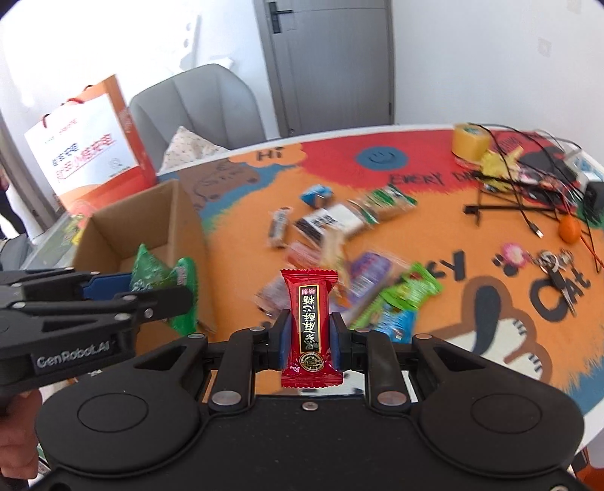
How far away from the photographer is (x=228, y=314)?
303 mm

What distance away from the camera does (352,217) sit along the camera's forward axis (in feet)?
1.160

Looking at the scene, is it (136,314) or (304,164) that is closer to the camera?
(136,314)

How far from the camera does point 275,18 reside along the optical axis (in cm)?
132.0

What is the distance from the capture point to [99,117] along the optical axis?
348mm

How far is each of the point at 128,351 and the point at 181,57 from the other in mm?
1946

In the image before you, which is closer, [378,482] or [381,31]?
[378,482]

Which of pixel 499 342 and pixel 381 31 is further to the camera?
pixel 381 31

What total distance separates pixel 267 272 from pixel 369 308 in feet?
0.438

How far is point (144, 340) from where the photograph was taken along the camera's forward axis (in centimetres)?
21.2

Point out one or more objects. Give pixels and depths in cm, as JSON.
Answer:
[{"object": "white-and-orange paper bag", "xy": [87, 151], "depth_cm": 37.3}, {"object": "red candy packet", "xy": [310, 325], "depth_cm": 12.9}, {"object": "green packet", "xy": [166, 280], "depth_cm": 15.7}, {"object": "box", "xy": [147, 223], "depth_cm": 35.4}, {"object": "colourful mat", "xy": [472, 234], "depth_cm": 33.4}, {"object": "grey chair", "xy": [196, 106], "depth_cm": 84.9}]

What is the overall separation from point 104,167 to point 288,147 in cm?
37.4

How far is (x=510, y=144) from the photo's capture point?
49.4cm

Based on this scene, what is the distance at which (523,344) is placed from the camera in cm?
22.5

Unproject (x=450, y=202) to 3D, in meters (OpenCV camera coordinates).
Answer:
(0.209, -0.069, 0.381)

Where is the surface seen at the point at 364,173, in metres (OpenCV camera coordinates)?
(0.090, -0.126, 0.453)

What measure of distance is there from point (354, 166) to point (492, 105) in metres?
0.770

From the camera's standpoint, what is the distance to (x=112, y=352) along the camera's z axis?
82 mm
